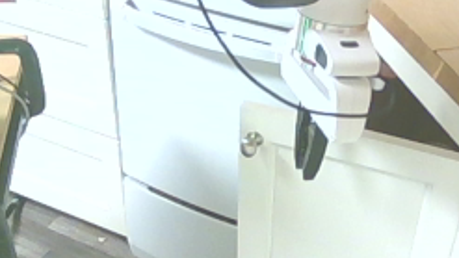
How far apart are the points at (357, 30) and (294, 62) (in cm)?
12.7
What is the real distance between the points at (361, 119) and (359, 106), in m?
0.02
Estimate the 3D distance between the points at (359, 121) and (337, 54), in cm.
8.3
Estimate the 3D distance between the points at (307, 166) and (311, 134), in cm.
4.8
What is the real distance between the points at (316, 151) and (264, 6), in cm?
21.3
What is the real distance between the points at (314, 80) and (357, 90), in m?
0.08
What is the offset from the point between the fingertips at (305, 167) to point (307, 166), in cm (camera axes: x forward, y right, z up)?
-2.5, 0.1, 0.2
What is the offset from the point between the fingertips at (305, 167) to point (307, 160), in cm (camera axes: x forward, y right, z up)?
-3.1, 0.1, 0.9
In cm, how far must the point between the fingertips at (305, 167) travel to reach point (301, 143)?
3.4
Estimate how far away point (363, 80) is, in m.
0.83
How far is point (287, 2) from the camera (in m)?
0.81
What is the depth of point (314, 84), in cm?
89.4
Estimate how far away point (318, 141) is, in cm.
93.3
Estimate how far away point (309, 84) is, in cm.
91.0
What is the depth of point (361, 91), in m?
0.83
